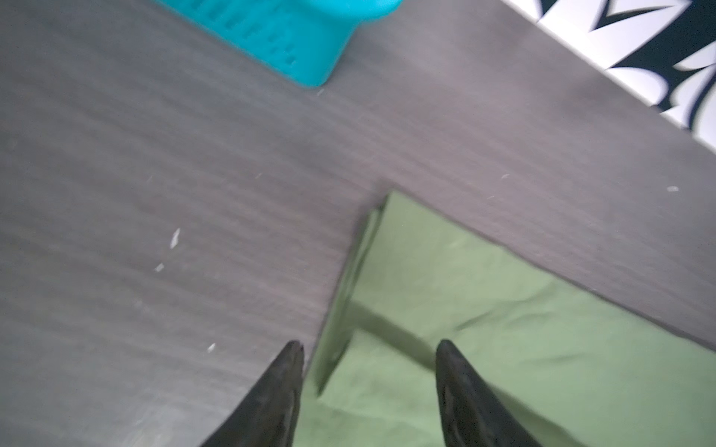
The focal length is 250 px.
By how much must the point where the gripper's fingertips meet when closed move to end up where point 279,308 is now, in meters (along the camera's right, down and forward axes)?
(-0.054, 0.006, 0.070)

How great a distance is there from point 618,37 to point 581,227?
26.9cm

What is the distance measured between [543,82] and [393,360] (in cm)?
33.5

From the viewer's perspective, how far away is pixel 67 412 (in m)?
0.128

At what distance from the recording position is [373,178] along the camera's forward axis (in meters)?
0.203

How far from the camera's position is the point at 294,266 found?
0.567 ft

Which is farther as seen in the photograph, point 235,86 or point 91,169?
point 235,86

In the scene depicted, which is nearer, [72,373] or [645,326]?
[72,373]

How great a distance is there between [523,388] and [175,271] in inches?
10.45

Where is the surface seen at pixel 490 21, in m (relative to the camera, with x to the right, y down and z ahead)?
(0.153, -0.216, 0.294)

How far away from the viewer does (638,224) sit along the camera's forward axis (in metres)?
0.289

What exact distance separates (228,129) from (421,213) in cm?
15.9

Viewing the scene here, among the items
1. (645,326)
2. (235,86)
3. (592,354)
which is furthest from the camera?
(645,326)

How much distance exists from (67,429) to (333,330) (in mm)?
140

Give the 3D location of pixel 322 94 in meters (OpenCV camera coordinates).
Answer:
(-0.031, -0.095, 0.206)

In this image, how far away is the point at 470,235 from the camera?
21.7 centimetres

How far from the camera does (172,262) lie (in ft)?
0.504

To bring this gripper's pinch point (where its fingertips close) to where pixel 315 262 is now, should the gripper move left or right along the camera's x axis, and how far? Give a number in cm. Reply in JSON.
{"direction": "left", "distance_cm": 3.2}

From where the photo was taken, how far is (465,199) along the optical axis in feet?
0.738

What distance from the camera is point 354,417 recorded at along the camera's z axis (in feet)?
0.532

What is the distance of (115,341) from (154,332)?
18mm

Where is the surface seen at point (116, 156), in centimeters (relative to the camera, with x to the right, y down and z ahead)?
(-15.3, -3.6, 15.6)

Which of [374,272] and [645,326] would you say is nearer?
[374,272]

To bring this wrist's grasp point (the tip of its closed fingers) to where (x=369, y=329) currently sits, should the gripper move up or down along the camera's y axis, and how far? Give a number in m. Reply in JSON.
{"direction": "down", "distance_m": 0.024}

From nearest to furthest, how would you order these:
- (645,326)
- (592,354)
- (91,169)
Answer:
(91,169)
(592,354)
(645,326)

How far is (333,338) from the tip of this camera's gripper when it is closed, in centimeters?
8.1

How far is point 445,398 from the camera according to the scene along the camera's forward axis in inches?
3.34
